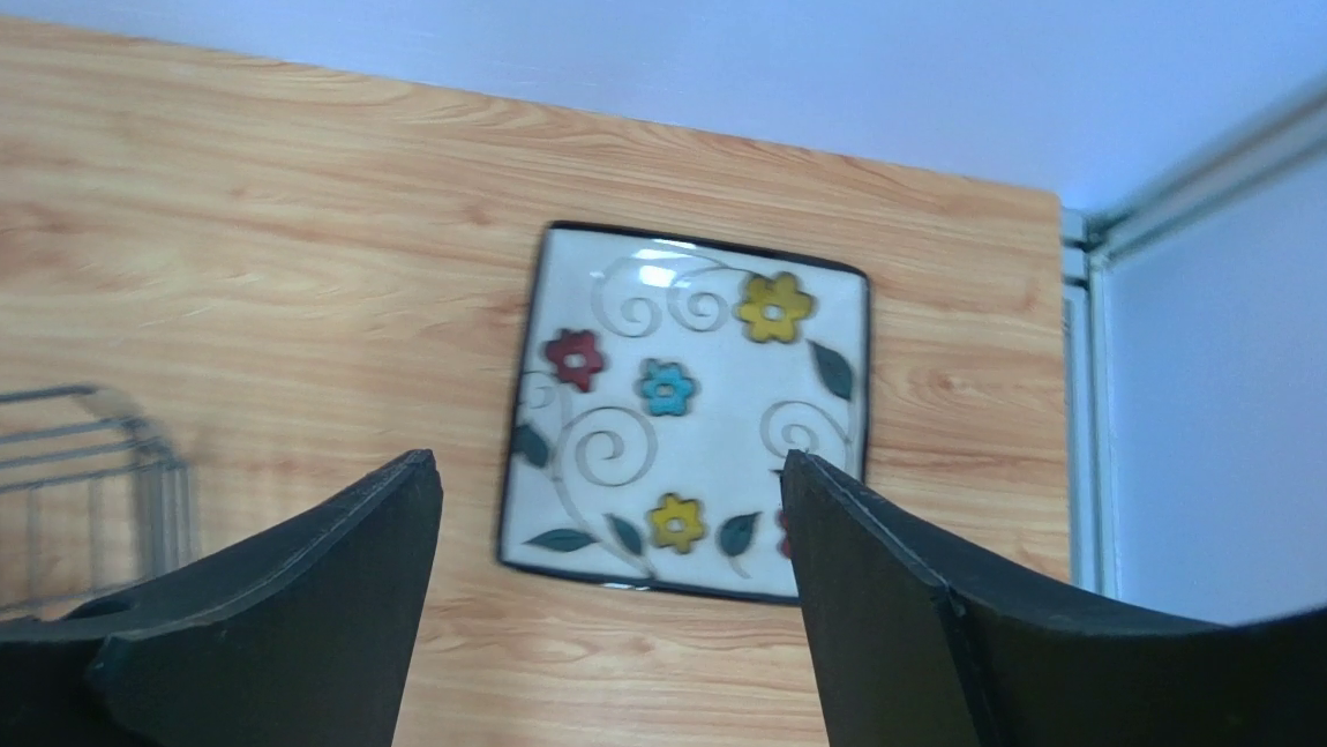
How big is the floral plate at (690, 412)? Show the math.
Actual size ~ 21.1 cm
Edges: (515, 392), (865, 441)
Size in the image = sqrt((865 - 515)**2 + (441 - 392)**2) = 353 px
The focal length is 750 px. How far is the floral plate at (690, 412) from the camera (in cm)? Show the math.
Distance from the camera = focal length * actual size / size in the image = 750 * 21.1 / 353 = 44.8 cm
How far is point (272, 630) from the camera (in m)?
0.079
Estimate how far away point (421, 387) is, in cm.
44.6
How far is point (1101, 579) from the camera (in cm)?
49.6
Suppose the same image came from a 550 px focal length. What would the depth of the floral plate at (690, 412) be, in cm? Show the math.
Distance from the camera = focal length * actual size / size in the image = 550 * 21.1 / 353 = 32.9 cm
